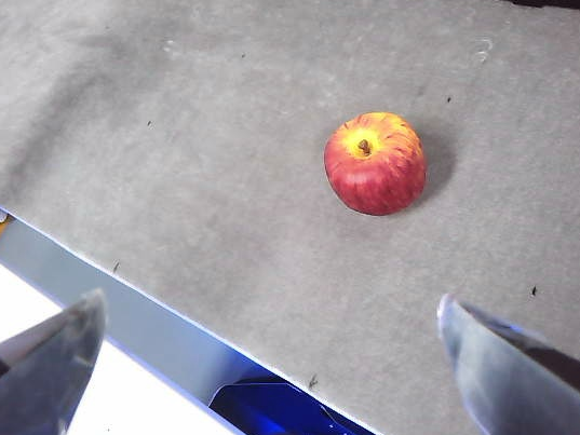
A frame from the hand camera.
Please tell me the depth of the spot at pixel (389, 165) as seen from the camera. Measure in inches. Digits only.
13.0
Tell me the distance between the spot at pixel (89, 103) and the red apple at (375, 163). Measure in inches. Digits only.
15.2
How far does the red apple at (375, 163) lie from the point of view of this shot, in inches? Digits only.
13.1
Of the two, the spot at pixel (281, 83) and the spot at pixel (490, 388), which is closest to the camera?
spot at pixel (490, 388)
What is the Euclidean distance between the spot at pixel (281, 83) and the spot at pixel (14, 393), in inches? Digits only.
16.5
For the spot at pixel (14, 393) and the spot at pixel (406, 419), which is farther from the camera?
spot at pixel (406, 419)
